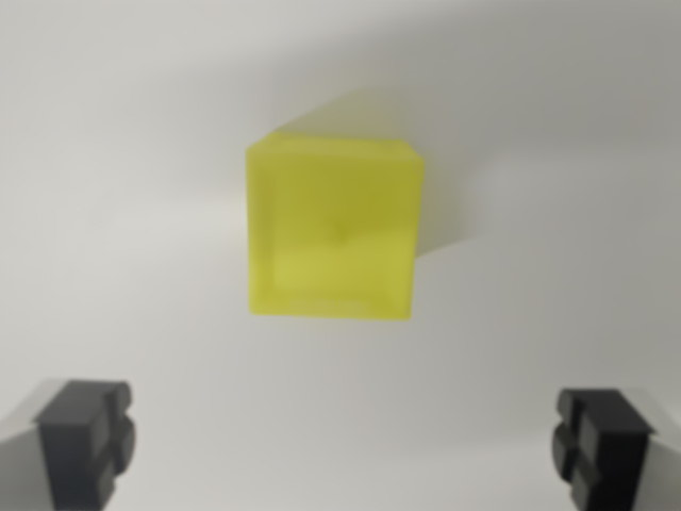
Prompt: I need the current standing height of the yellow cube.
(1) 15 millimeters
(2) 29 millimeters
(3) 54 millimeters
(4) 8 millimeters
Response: 3

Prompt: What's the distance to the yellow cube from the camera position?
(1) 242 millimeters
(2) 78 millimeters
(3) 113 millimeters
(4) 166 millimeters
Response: 4

